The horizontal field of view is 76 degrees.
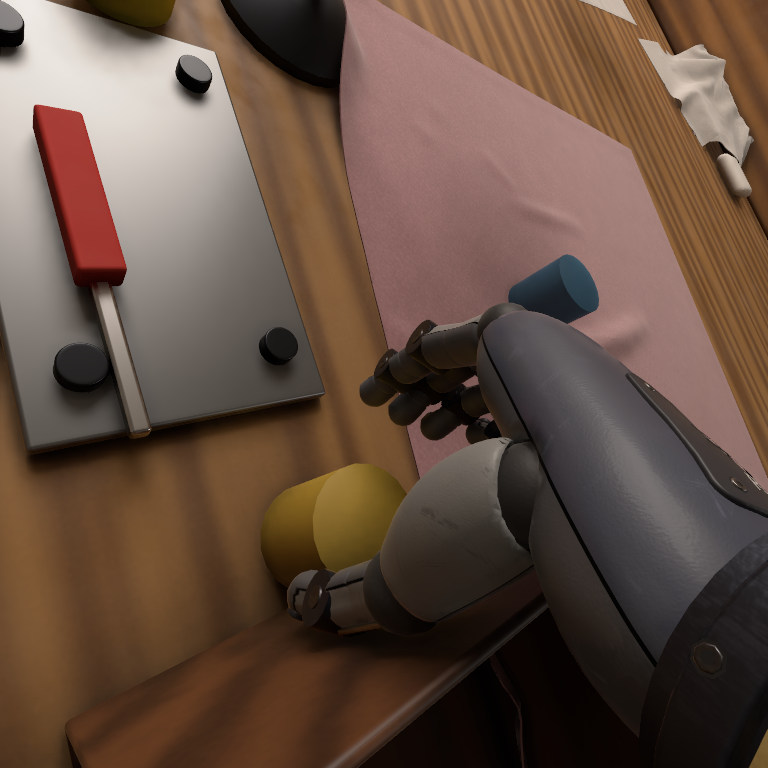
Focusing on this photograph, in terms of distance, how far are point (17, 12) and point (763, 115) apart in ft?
4.781

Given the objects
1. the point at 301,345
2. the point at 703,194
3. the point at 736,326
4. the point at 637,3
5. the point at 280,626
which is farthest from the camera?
the point at 637,3

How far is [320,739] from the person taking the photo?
92 millimetres

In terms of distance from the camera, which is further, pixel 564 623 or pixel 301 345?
pixel 301 345

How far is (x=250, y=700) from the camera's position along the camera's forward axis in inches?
4.85

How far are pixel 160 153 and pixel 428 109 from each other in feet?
0.885

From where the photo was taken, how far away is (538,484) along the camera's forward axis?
91 mm

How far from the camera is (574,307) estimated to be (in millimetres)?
367

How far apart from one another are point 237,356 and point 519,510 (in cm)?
17.4

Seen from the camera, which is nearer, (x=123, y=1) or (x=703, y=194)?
(x=123, y=1)

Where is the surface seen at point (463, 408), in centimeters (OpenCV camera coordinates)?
(3.5, 1.1, 21.1)

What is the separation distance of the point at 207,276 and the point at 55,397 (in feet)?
0.288

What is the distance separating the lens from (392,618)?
116 mm

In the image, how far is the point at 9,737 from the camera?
15.2cm

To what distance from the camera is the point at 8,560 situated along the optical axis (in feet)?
0.544

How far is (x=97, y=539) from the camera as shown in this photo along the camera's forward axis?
0.600 feet

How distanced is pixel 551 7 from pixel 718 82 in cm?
69.3

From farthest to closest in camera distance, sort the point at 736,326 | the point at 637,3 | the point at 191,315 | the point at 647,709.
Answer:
the point at 637,3 → the point at 736,326 → the point at 191,315 → the point at 647,709

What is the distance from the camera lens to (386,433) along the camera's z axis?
281 mm

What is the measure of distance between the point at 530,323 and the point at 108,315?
0.542 feet

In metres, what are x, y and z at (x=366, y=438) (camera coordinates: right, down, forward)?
(-0.010, 0.030, 0.272)

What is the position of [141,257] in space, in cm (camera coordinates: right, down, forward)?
(-11.0, -5.8, 22.1)

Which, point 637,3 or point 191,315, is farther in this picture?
point 637,3
